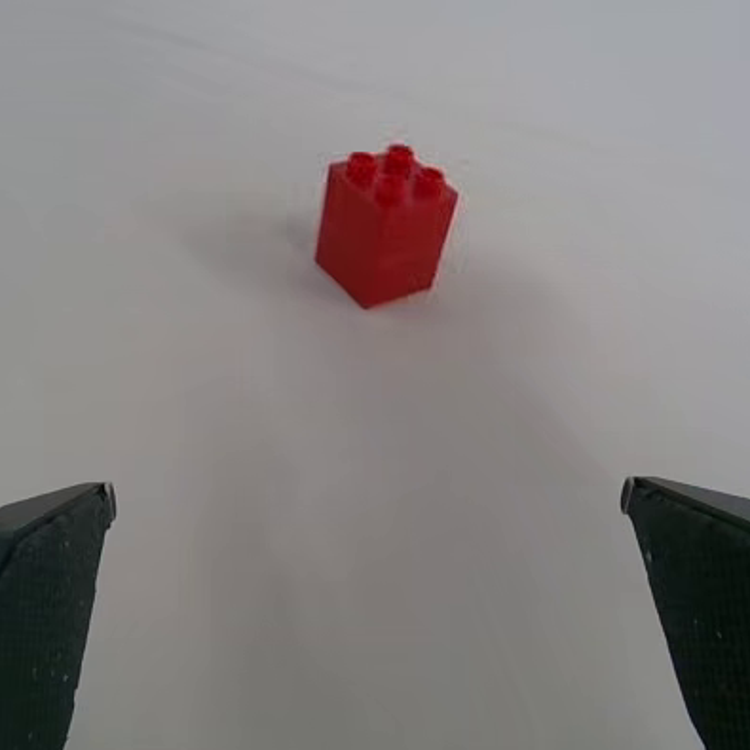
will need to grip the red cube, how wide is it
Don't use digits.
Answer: four centimetres
